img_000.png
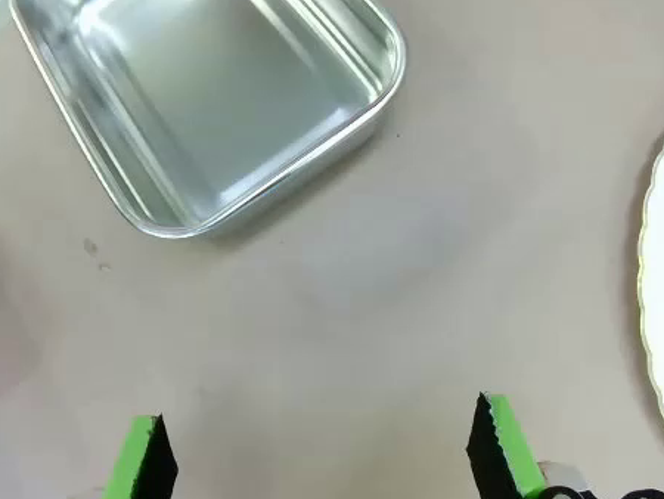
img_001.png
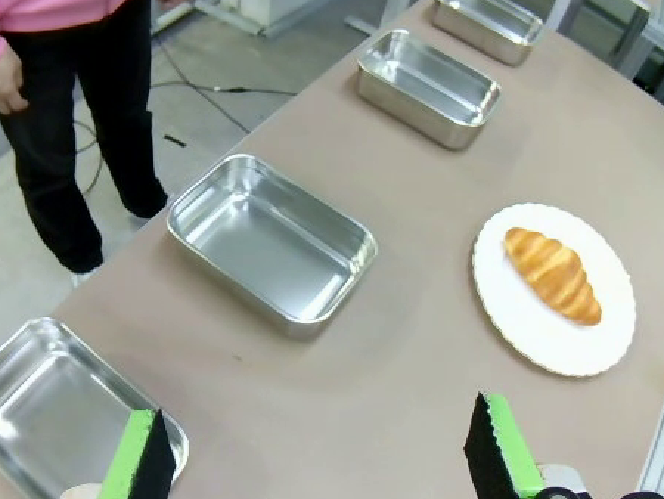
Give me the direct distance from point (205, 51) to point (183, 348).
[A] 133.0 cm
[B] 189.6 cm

B

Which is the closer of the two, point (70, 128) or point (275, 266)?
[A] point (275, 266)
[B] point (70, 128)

A

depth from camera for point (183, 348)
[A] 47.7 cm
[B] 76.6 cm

A

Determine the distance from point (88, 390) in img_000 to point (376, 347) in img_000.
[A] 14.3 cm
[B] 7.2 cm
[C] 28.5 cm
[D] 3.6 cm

A

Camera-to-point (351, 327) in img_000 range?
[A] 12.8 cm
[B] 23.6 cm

B

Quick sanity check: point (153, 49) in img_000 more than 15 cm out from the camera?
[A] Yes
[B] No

A

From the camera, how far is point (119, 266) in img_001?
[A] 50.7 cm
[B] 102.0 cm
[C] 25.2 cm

A

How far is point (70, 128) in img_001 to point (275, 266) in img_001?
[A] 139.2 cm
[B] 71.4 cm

B

